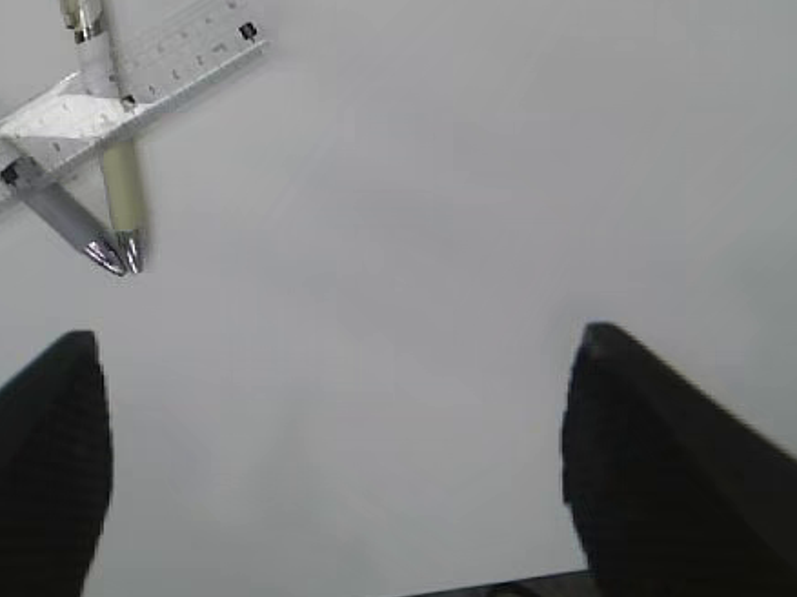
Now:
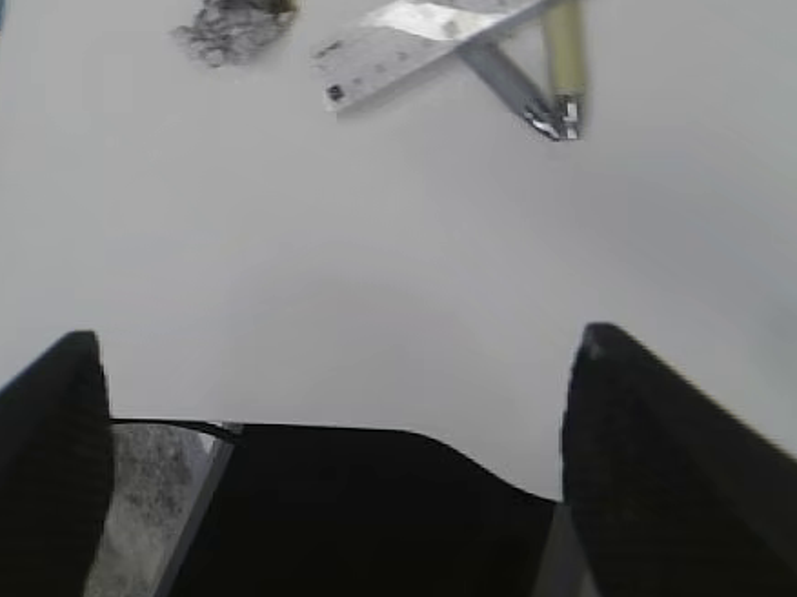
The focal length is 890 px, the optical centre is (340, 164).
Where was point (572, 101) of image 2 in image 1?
[132, 236]
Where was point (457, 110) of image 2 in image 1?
[27, 253]
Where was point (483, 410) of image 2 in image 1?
hidden
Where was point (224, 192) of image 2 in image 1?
out of view
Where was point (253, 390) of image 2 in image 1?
out of view
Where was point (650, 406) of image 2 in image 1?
on the gripper
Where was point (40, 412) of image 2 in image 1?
on the gripper
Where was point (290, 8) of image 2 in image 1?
out of view
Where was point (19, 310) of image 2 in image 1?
out of view
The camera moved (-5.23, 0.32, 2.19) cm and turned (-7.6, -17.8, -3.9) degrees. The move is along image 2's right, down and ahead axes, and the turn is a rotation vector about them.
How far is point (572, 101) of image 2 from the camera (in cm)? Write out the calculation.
Same point in image 1: (132, 236)
Lens distortion: small
Without the rotation = (132, 236) rotated by (7.6, 17.8, 3.9) degrees = (412, 112)
Parallax in x = 412 - 572 = -160 px
Pixels from centre = 412 - 340 = 72 px
Depth = (focal length * move right - pixels from centre * move ahead) / parallax = (890 * (-5.23) - 72 * 2.19) / (-160) = (-4654.7 - 157.68) / (-160) = -4812.38 / (-160) = 30.1 cm
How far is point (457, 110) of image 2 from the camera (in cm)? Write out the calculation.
Same point in image 1: (27, 253)
Lens distortion: small
Without the rotation = (27, 253) rotated by (7.6, 17.8, 3.9) degrees = (315, 121)
Parallax in x = 315 - 457 = -142 px
Pixels from centre = 315 - 340 = -25 px
Depth = (focal length * move right - pixels from centre * move ahead) / parallax = (890 * (-5.23) - (-25) * 2.19) / (-142) = (-4654.7 - (-54.75)) / (-142) = -4599.95 / (-142) = 32.4 cm
